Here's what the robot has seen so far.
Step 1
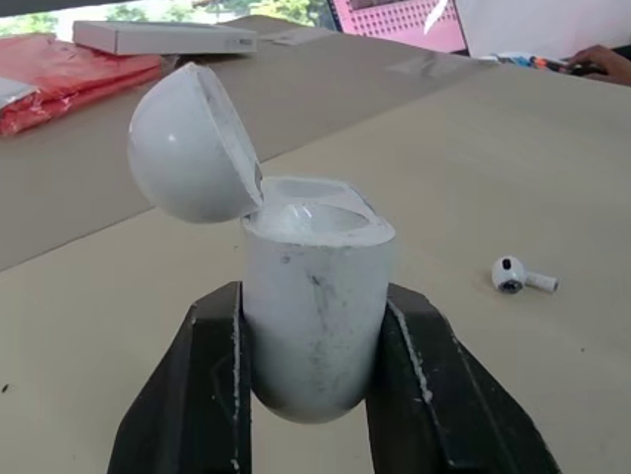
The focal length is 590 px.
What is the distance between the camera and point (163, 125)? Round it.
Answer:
About 3 inches
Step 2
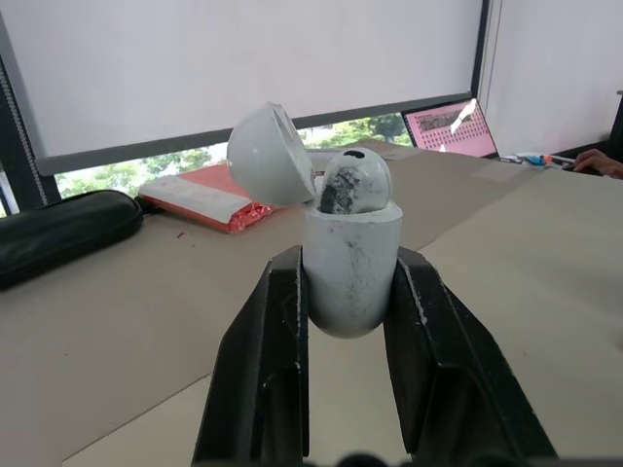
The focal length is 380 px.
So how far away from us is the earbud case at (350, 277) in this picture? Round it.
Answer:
About 3 inches
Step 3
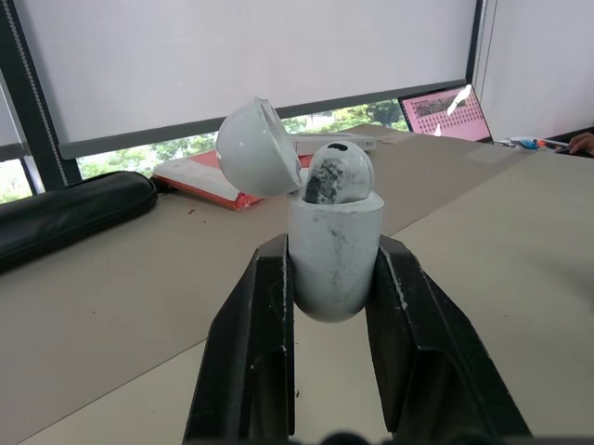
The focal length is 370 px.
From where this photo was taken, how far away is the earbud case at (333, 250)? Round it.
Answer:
About 3 inches
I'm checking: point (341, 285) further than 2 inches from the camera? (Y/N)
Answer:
Y
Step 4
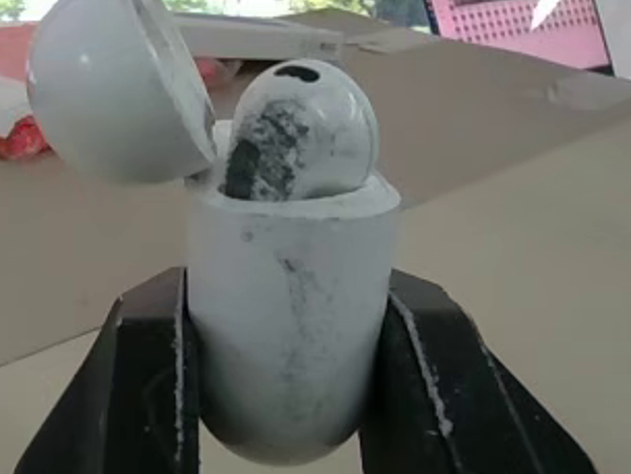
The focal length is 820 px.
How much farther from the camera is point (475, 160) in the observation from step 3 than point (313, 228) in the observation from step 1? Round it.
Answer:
19 inches
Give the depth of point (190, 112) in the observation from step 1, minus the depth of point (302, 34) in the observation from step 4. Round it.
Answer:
-22 inches
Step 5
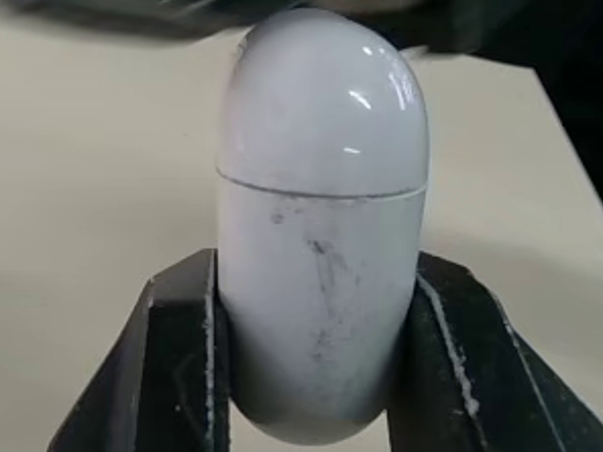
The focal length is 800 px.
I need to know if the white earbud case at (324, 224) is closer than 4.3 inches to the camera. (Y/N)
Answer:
Y
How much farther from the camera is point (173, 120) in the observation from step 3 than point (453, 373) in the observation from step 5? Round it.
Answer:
28 inches
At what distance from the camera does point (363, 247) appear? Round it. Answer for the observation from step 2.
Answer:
About 3 inches
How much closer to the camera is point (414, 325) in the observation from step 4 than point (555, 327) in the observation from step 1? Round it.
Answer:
6 inches
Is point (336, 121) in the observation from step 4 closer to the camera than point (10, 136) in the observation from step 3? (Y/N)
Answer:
Y
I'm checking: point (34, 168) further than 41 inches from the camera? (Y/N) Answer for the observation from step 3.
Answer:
N
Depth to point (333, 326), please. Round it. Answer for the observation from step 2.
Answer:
About 3 inches
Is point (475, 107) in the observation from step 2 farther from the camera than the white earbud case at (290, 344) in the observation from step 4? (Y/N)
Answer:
Y
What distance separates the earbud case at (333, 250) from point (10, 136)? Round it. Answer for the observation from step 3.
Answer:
About 31 inches
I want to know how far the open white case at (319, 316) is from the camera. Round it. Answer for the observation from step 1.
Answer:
About 3 inches
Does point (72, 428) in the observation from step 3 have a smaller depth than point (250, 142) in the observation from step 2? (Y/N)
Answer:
N
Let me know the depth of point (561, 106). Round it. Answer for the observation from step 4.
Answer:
About 23 inches
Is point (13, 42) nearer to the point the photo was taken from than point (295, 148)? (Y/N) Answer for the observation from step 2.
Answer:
N
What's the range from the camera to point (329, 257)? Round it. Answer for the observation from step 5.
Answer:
About 3 inches
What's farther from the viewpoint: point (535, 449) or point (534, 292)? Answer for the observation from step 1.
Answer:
Point (534, 292)
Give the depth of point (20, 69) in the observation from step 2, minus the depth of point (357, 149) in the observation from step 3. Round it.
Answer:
20 inches
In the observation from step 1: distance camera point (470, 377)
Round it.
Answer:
About 3 inches
